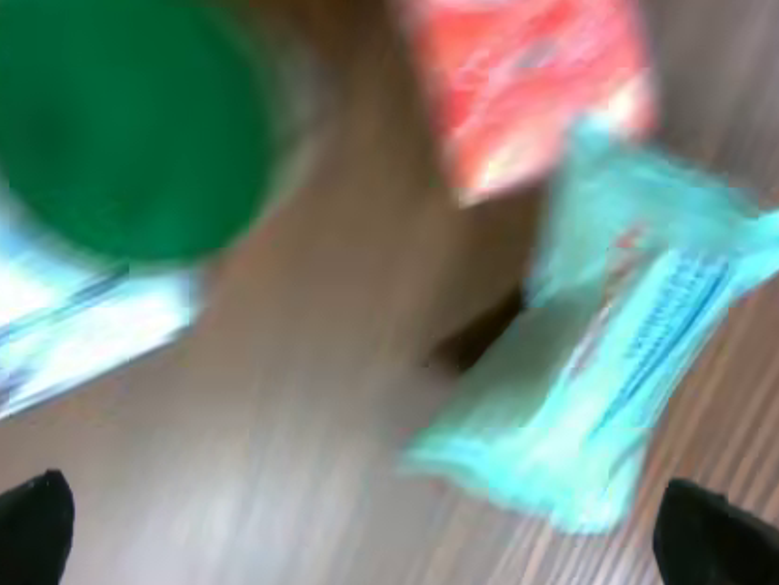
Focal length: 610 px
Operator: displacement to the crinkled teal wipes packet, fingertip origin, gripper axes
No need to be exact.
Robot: 3 inches right / 0 inches up / 3 inches forward.
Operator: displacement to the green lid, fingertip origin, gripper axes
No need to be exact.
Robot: 2 inches left / 2 inches up / 2 inches forward.
